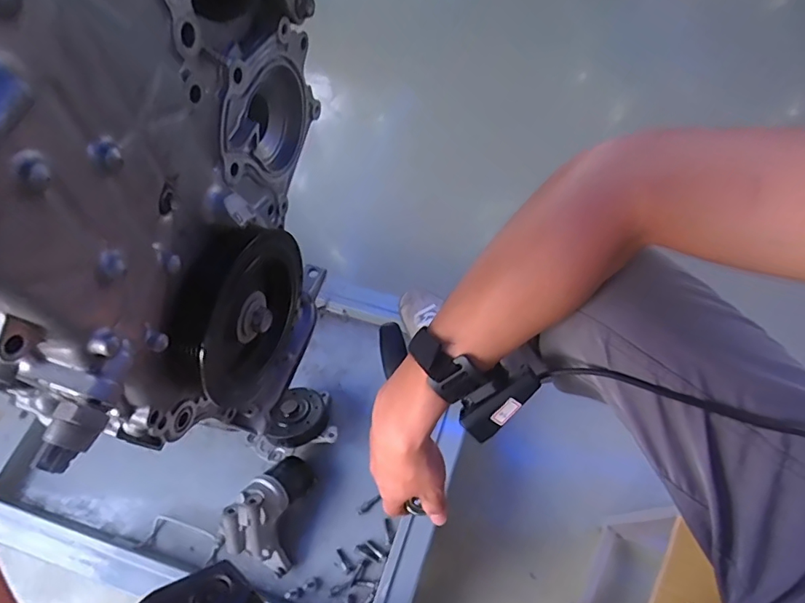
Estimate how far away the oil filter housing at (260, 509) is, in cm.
76.8
